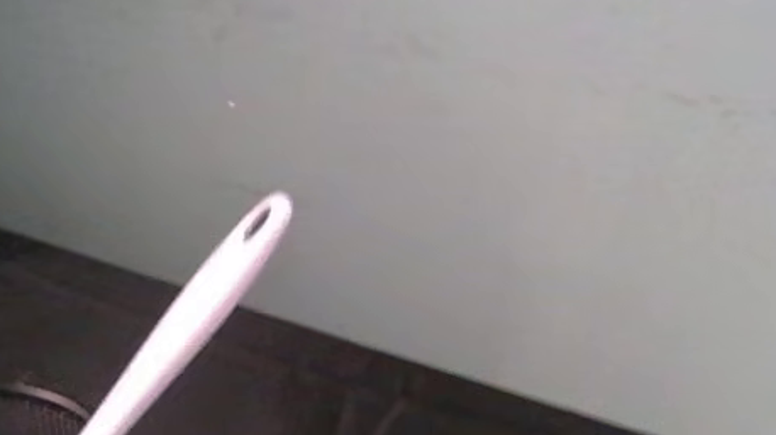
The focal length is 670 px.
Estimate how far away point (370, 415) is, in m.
0.37
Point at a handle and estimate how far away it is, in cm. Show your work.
Pixel: (229, 271)
Edge pixels: (127, 365), (160, 391)
Size in the image = sqrt((160 - 127)^2 + (391 - 365)^2) = 42 px
Actual size ≈ 1.1 cm
Depth = focal length * actual size / size in the image = 670 * 1.1 / 42 = 17.5 cm
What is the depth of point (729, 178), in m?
0.60
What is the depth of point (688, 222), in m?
0.63
